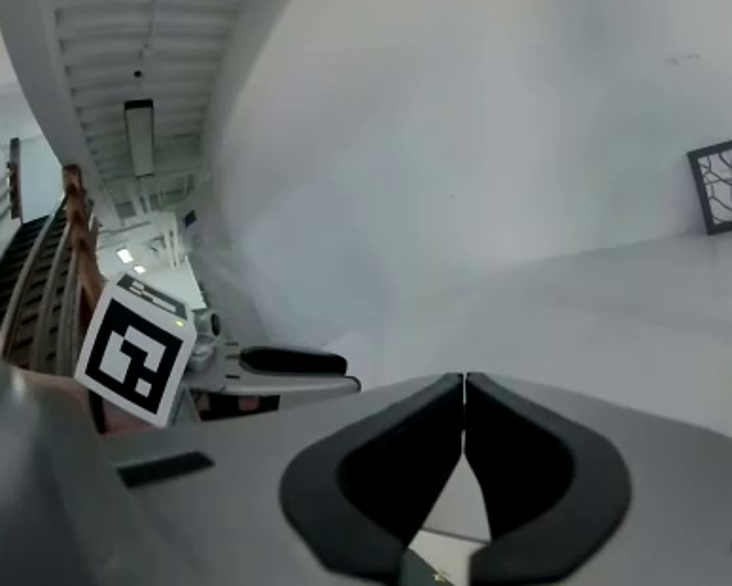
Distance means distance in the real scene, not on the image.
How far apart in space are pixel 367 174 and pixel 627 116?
74.1 cm

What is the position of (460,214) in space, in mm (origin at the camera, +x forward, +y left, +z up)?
(670, -231, 194)

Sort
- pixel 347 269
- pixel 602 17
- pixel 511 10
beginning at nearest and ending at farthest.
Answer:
1. pixel 602 17
2. pixel 511 10
3. pixel 347 269

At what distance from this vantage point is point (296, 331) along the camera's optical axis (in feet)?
6.666

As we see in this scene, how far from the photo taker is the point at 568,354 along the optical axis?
25.5cm

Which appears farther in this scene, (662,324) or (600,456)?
(662,324)

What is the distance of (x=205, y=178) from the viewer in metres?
2.635

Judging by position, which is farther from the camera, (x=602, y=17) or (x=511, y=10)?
(x=511, y=10)

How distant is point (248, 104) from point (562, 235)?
1.737m

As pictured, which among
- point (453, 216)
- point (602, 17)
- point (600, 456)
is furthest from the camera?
point (453, 216)

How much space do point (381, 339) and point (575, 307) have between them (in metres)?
0.361

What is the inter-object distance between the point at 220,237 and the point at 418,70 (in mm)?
2567

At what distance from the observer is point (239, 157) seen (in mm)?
1782

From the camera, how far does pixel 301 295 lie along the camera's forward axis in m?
1.689

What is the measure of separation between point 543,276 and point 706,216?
12.62 inches

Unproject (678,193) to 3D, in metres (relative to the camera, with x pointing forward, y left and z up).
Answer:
(0.278, -0.523, 0.147)

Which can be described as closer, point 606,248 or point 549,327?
point 549,327

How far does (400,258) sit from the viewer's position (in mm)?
914

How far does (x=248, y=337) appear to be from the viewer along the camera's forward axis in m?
2.924

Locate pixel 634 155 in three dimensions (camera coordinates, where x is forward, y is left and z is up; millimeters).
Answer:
(313, -459, 227)

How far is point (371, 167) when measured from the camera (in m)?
0.850

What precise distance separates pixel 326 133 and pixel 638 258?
103.2 centimetres

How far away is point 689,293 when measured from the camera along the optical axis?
7.70 inches
